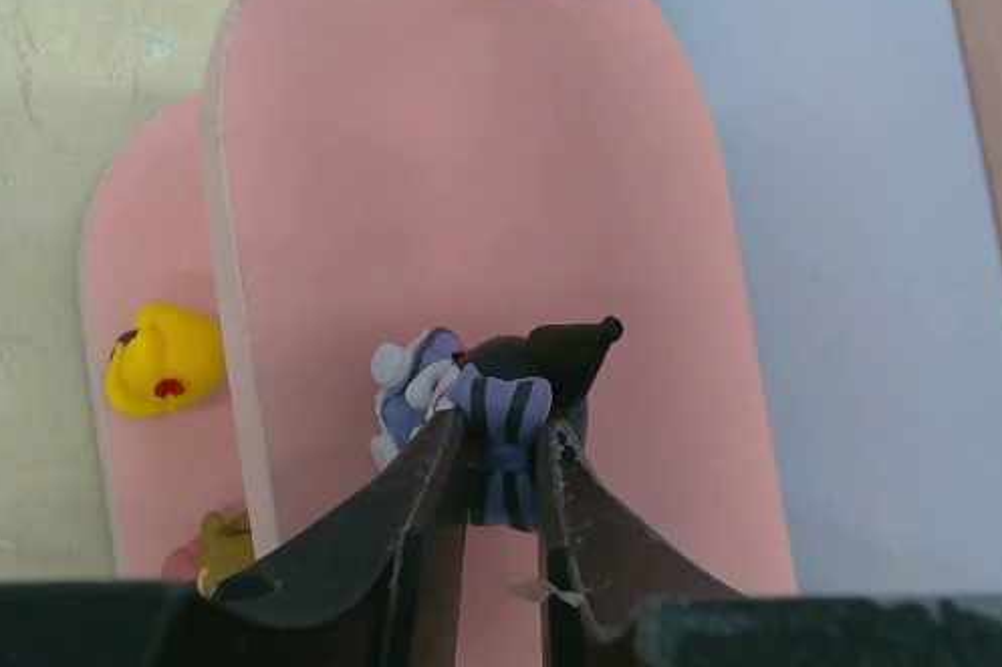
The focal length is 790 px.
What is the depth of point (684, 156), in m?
0.265
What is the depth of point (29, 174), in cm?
31.1
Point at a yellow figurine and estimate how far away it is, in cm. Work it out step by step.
Location: (166, 363)
Endpoints: (165, 305), (165, 412)
Size in the image = 412 - 305 = 107 px
Actual size ~ 3.7 cm
Distance from the camera = focal length * actual size / size in the image = 790 * 3.7 / 107 = 27.3 cm
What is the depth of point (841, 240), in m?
0.535
